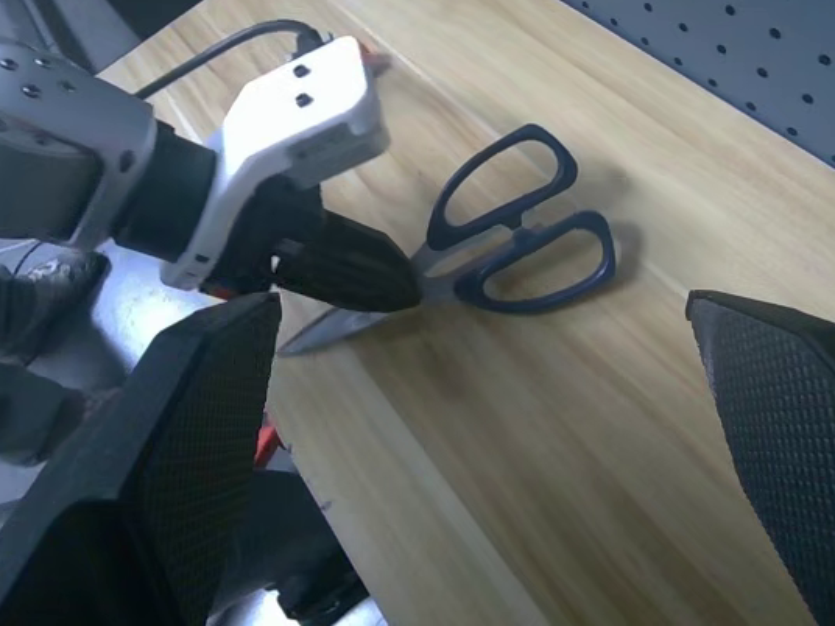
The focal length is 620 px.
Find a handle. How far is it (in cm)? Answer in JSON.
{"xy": [446, 235], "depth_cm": 32.0}
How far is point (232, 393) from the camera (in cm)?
8.3
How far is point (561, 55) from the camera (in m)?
0.374
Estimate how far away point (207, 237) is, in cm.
21.9
